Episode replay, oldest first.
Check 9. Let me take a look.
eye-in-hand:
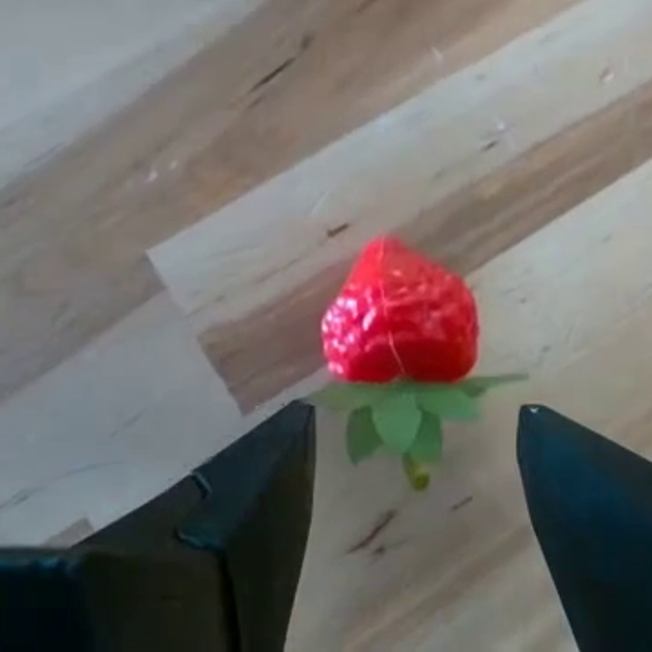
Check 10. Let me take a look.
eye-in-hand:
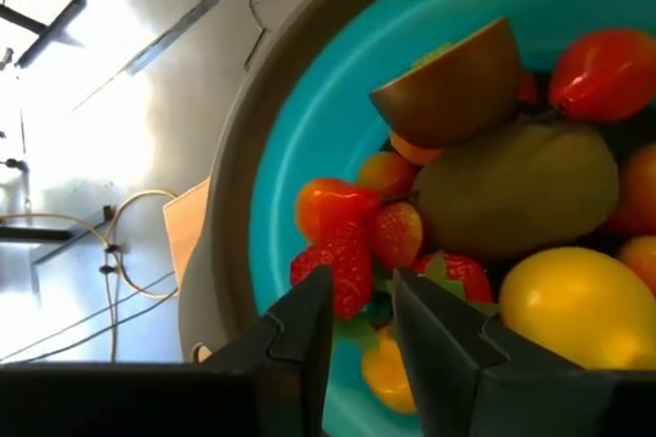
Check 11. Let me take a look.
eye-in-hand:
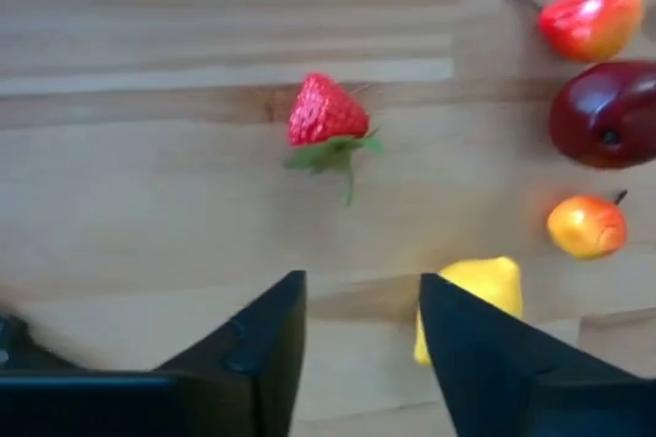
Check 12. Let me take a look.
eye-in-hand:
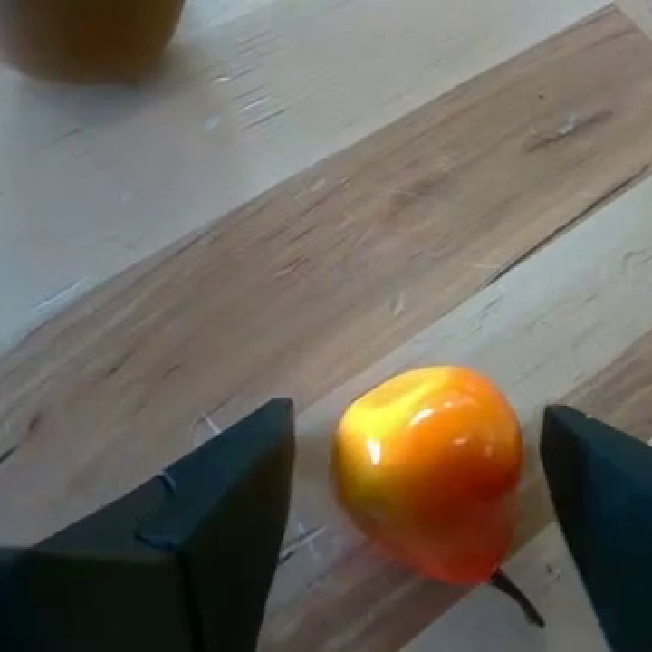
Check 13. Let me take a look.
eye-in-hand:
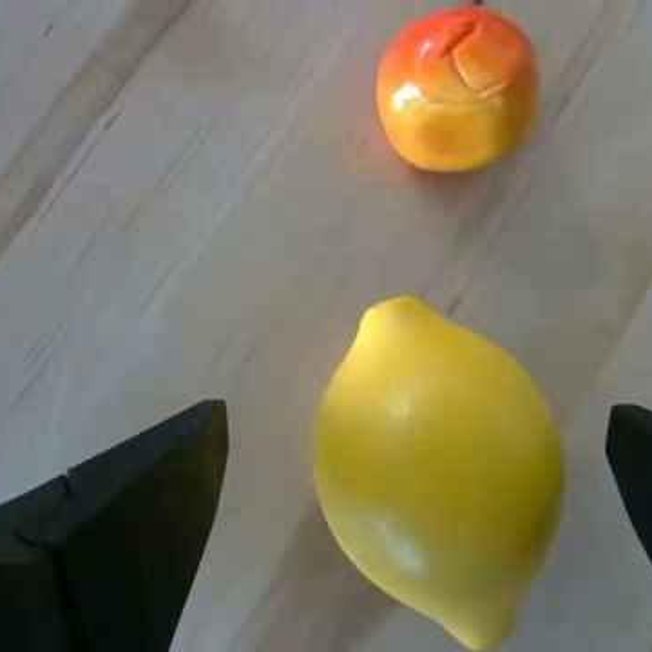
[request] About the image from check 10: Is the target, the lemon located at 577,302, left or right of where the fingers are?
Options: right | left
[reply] right
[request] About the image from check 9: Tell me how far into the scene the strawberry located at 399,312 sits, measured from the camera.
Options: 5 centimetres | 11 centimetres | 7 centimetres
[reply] 11 centimetres
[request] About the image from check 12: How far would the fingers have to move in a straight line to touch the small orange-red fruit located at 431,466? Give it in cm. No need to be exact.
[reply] 2 centimetres
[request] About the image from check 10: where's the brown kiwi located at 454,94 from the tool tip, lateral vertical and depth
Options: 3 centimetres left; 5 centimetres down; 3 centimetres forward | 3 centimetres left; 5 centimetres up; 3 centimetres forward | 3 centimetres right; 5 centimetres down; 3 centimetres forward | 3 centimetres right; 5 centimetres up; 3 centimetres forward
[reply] 3 centimetres right; 5 centimetres up; 3 centimetres forward
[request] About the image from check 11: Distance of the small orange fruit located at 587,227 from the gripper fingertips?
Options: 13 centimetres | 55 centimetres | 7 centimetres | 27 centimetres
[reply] 13 centimetres
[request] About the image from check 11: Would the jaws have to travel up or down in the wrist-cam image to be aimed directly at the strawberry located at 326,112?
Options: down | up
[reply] up
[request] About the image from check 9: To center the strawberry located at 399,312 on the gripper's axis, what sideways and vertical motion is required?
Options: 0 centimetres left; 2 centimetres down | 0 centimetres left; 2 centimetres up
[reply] 0 centimetres left; 2 centimetres up
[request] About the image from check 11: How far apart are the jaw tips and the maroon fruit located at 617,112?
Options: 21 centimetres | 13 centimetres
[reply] 13 centimetres
